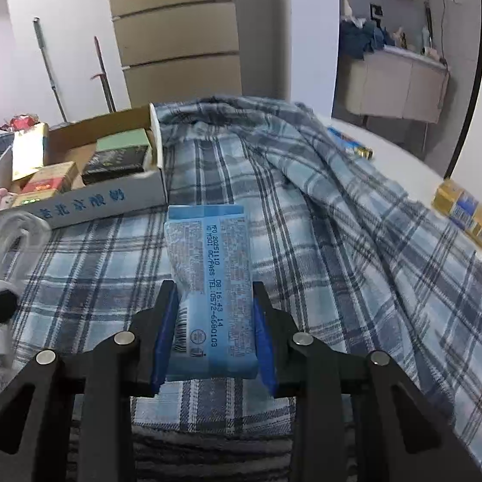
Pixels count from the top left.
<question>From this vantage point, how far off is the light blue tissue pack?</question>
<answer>approximately 10.8 centimeters</answer>
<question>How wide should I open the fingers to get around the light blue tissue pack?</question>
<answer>approximately 3.0 centimeters</answer>
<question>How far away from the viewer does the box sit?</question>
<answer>approximately 22.5 centimeters</answer>
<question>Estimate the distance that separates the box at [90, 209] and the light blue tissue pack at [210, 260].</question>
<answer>approximately 16.2 centimeters</answer>
